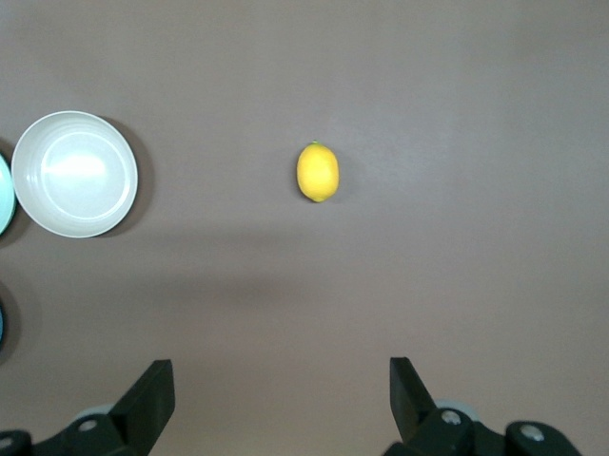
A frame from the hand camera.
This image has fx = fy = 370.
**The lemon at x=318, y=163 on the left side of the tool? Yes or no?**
No

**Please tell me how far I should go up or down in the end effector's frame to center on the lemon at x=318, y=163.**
Up 11.1 cm

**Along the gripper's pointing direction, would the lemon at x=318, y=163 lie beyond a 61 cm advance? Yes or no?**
No

